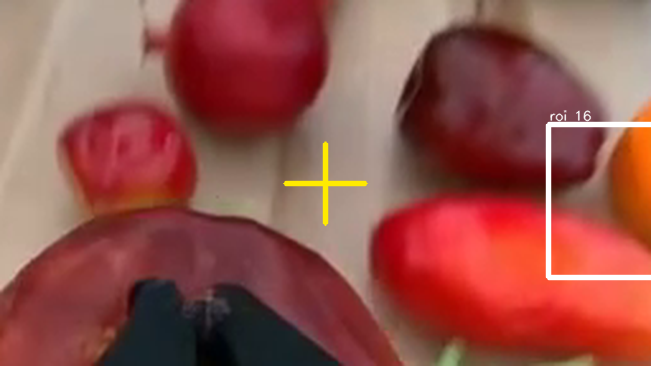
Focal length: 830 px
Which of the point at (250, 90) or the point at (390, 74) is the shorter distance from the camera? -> The point at (250, 90).
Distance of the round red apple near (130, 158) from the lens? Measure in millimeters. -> 340 mm.
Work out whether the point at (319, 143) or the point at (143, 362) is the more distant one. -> The point at (319, 143).
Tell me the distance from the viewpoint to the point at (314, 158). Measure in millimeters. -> 423 mm.
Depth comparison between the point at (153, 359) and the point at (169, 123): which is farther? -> The point at (169, 123).
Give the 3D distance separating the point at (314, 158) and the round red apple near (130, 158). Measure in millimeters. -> 112 mm.
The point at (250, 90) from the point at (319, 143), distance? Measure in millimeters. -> 64 mm.
